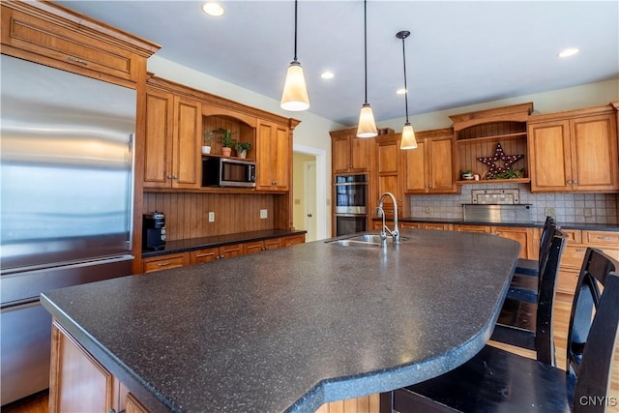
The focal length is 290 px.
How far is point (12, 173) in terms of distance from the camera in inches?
65.0

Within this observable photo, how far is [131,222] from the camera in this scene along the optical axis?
2.15 metres

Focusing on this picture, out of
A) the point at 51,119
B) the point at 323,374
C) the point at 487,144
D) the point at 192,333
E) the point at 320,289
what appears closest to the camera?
the point at 323,374

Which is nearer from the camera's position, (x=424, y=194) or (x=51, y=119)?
(x=51, y=119)

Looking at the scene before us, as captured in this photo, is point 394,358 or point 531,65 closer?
point 394,358

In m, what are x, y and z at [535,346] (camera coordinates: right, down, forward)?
(0.99, 0.61, 1.25)

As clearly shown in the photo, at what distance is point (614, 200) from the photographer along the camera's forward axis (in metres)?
3.57

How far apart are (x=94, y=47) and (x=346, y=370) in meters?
2.55

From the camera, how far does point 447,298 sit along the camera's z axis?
0.92 m

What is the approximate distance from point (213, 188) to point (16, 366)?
6.24ft

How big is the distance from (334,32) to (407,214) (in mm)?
3302

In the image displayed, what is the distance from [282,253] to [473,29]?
2512mm

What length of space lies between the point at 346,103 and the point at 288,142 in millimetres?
1154

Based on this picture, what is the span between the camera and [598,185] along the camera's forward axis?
11.2ft

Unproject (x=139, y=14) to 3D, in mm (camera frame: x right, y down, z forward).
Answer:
(-1342, -1515, 2270)

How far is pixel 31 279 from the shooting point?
1725 mm

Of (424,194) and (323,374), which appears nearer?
(323,374)

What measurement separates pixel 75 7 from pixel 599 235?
17.9ft

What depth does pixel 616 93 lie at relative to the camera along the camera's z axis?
3.53 meters

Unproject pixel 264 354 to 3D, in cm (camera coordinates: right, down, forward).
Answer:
(-9, 31, 60)

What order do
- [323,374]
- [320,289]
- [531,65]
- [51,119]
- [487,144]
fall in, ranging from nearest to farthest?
[323,374] < [320,289] < [51,119] < [531,65] < [487,144]

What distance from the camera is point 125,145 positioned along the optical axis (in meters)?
2.12

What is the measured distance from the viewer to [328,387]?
0.50 metres
